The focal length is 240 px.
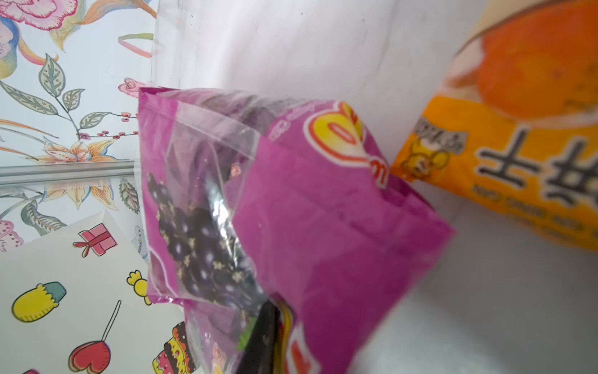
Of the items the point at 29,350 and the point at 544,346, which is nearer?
the point at 544,346

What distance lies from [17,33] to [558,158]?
58.2cm

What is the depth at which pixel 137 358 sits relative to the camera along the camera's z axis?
0.763 ft

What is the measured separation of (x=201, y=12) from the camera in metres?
0.221

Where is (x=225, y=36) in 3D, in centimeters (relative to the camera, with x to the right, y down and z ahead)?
(-6.0, -11.4, 18.9)

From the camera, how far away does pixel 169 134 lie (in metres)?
0.112

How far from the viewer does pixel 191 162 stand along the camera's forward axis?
0.333 feet

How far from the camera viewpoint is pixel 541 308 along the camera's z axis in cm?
7.2

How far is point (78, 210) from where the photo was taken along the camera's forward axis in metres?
0.581

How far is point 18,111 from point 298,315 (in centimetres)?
65.6

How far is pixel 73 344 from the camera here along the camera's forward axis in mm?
209

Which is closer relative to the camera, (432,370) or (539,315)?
(539,315)

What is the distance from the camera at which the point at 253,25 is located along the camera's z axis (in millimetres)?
159

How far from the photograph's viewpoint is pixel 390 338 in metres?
0.110

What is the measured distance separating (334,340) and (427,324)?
54 millimetres

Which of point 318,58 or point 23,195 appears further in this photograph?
point 23,195

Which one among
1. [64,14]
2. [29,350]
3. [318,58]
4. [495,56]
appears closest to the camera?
[495,56]

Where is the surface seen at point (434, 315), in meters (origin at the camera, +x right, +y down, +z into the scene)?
(0.050, 0.044, 0.095)

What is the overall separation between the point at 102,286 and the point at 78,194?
0.508 meters

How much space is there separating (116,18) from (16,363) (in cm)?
42.3

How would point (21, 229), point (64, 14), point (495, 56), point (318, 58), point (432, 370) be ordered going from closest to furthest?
1. point (495, 56)
2. point (432, 370)
3. point (318, 58)
4. point (64, 14)
5. point (21, 229)

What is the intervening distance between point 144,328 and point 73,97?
45.3 centimetres

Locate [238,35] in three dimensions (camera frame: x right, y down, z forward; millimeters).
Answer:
(-45, -106, 173)
